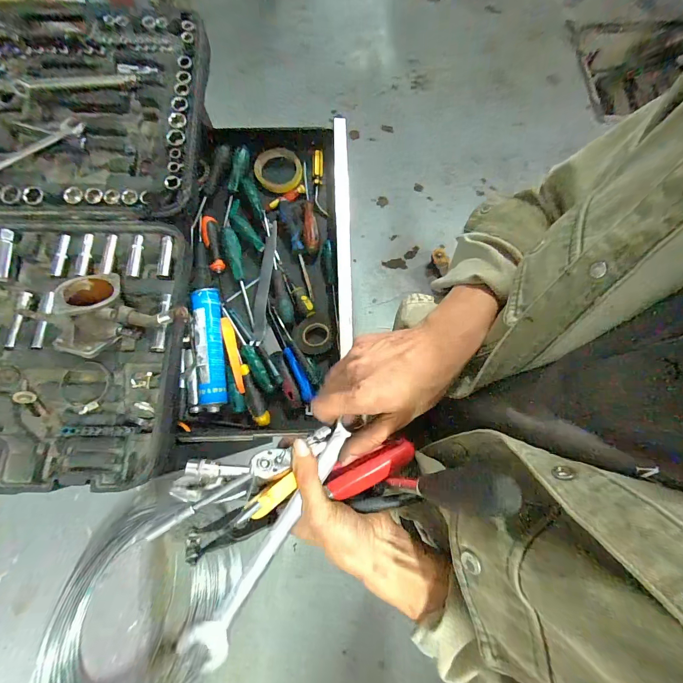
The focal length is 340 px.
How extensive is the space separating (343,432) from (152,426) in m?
0.29

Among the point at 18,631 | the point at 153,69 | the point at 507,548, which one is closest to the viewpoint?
the point at 507,548

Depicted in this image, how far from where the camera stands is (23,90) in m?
0.53

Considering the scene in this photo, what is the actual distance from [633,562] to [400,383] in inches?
7.06

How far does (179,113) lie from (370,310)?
112.5cm

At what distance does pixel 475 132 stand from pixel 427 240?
70.9 cm

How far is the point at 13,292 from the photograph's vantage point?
1.655ft

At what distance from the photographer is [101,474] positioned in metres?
0.42

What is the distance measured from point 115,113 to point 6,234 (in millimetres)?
257

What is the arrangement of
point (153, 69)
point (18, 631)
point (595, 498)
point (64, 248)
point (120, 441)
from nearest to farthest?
point (595, 498)
point (120, 441)
point (64, 248)
point (153, 69)
point (18, 631)

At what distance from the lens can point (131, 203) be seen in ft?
1.66

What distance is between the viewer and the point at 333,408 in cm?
29.6

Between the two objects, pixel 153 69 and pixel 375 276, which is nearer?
pixel 153 69

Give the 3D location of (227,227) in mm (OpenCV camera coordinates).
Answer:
(-221, -220, 672)

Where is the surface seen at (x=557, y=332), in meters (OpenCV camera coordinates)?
(0.148, -0.006, 0.234)

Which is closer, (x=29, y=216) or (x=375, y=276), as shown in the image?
(x=29, y=216)

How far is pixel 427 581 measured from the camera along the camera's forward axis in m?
0.29

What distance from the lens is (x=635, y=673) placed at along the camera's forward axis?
140mm

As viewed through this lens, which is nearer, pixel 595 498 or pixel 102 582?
pixel 595 498

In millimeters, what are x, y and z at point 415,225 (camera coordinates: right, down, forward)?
(364, -569, 1700)

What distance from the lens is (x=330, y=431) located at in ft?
1.04

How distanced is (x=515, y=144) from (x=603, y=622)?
88.14 inches

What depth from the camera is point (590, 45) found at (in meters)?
1.88
